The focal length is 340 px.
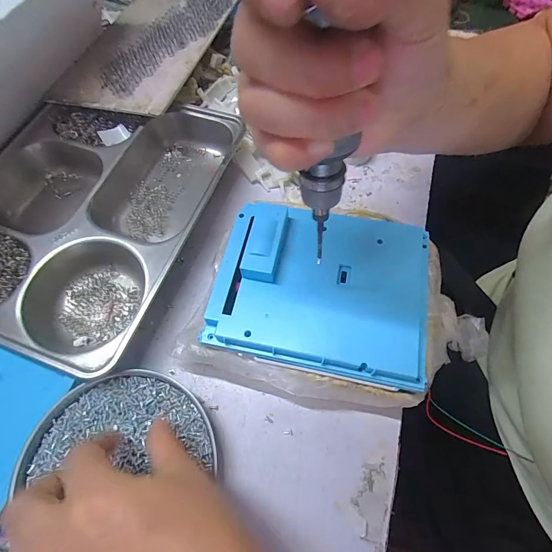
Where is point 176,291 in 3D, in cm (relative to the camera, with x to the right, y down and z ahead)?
(-9.2, 1.4, 31.2)

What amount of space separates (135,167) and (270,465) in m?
0.325

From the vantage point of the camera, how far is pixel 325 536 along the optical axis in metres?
0.234

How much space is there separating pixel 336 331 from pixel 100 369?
0.172 meters

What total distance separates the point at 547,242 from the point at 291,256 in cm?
17.0

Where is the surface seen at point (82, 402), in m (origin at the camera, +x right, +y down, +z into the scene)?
(-0.147, 0.096, 0.255)

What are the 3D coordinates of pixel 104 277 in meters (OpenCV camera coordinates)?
(-0.158, 0.001, 0.309)

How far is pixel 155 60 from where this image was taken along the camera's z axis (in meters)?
0.368

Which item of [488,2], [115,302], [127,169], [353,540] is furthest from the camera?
[488,2]

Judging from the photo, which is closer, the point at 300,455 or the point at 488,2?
the point at 300,455

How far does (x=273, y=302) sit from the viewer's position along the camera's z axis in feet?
0.800

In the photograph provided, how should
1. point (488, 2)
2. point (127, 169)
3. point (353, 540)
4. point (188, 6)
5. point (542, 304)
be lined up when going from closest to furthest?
point (542, 304), point (353, 540), point (127, 169), point (188, 6), point (488, 2)

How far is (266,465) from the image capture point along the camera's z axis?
9.96 inches

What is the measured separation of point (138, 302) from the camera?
30.1 centimetres

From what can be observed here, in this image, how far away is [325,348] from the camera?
22.8 cm

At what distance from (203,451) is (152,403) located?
53 millimetres

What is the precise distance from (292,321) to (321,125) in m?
0.143

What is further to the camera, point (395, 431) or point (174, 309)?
point (174, 309)

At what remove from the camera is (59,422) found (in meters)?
0.250

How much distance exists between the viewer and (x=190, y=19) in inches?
15.58

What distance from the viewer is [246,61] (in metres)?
0.120

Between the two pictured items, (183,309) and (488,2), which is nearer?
(183,309)

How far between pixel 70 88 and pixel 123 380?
0.319 metres
